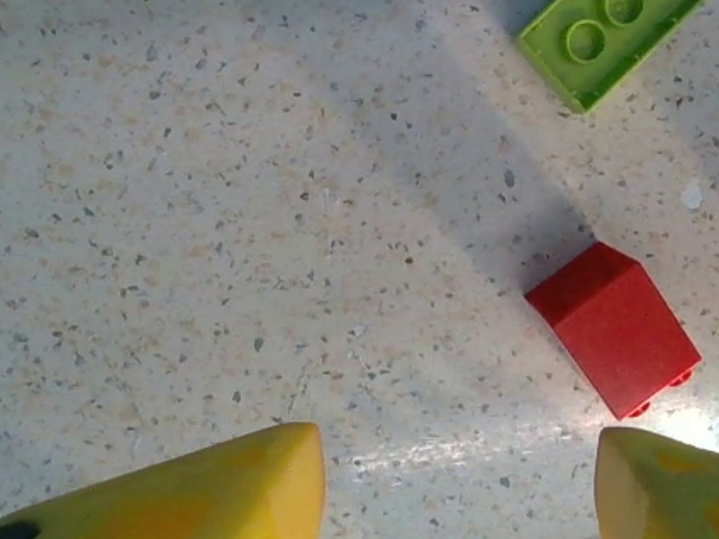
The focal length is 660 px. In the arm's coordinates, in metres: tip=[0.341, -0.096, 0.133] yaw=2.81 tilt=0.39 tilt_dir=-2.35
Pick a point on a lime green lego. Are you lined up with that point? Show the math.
Lime green lego: at (628, 0)
Going straight down, the gripper lands at: (394, 279)
Error right in the image ≈ 0.070 m
Error up in the image ≈ 0.086 m
Image right, in the arm's axes = (cos(yaw), sin(yaw)) = (cos(2.81), sin(2.81)) = (-0.946, 0.326)
Image up, in the arm's axes = (-sin(yaw), cos(yaw)) = (-0.326, -0.946)
Move = error right × image right + error up × image up = 0.070 × (-0.946, 0.326) + 0.086 × (-0.326, -0.946) = (-0.094, -0.059) m
Target = tip + move = (0.341, -0.096) + (-0.094, -0.059) = (0.247, -0.155) m
Length of the move = √((-0.094)² + (-0.059)²) = 0.111 m
Lined up (within 0.02 m)? 0.111 ≥ 0.02, so no
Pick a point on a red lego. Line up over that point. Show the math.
Red lego: at (602, 304)
Going straight down, the gripper lands at: (394, 279)
Error right in the image ≈ 0.058 m
Error up in the image ≈ -0.002 m
Image right, in the arm's axes = (cos(yaw), sin(yaw)) = (cos(2.81), sin(2.81)) = (-0.946, 0.326)
Image up, in the arm's axes = (-sin(yaw), cos(yaw)) = (-0.326, -0.946)
Move = error right × image right + error up × image up = 0.058 × (-0.946, 0.326) + (-0.002) × (-0.326, -0.946) = (-0.054, 0.021) m
Target = tip + move = (0.341, -0.096) + (-0.054, 0.021) = (0.287, -0.075) m
Length of the move = √((-0.054)² + 0.021²) = 0.058 m
Lined up to begin with (within 0.02 m)? 0.058 ≥ 0.02, so no
